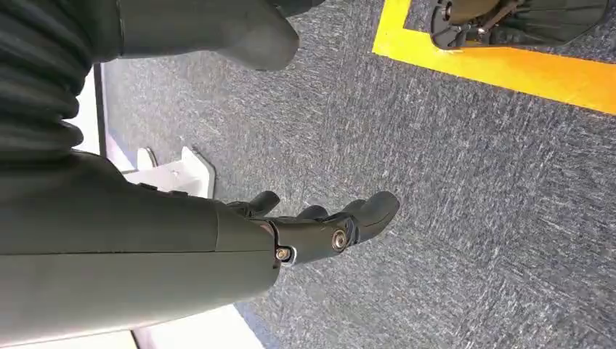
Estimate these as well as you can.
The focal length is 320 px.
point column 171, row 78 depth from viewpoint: 1559 millimetres
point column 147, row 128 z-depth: 1941 millimetres
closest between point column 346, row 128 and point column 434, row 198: Point column 434, row 198
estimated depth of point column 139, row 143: 2106 millimetres
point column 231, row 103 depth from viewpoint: 1185 millimetres
